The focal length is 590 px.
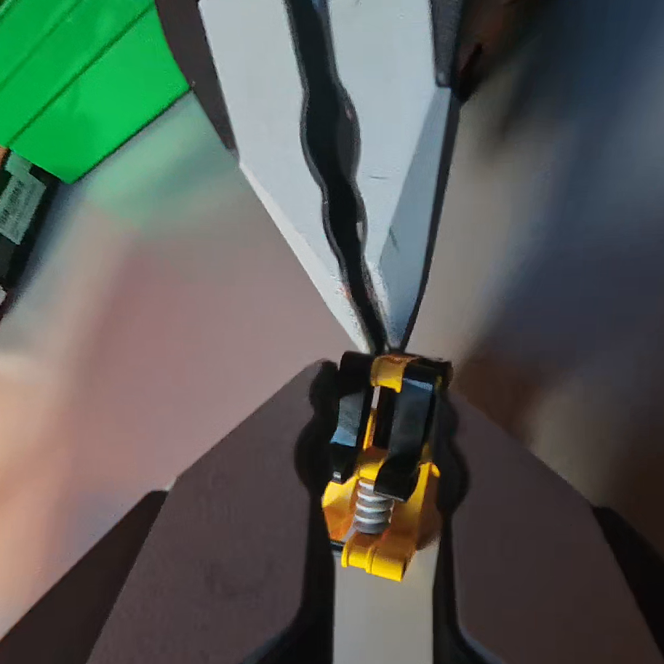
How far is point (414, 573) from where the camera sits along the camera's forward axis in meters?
0.156

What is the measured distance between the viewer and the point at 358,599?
164 mm

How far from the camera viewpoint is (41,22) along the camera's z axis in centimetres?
43.6

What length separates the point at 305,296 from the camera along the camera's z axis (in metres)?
0.258

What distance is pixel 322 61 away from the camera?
0.565 feet

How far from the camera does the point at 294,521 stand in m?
0.086

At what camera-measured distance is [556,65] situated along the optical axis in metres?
0.227

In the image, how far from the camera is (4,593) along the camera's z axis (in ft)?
0.973

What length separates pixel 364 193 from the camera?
155 mm
